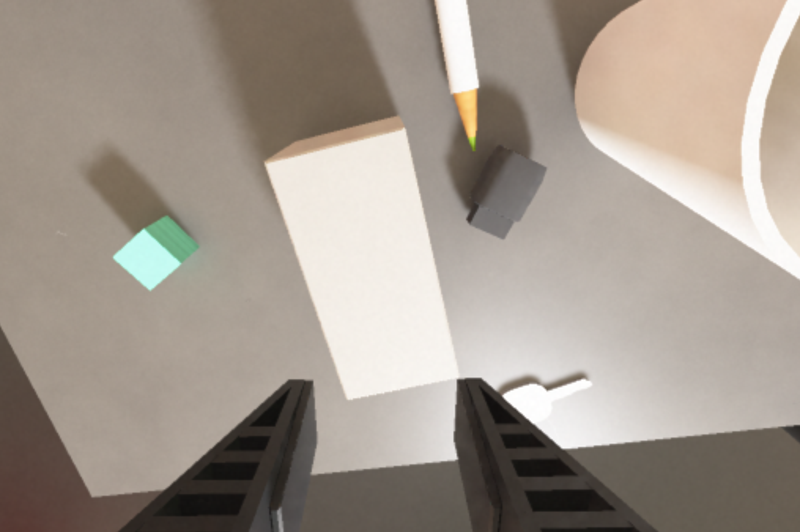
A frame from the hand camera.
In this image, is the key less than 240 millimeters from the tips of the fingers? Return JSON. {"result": true}
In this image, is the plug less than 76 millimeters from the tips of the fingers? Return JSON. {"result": false}
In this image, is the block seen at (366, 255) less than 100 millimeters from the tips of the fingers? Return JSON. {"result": true}
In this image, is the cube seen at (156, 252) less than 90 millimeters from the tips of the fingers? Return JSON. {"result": false}
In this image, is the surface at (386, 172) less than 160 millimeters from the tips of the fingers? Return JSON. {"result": true}
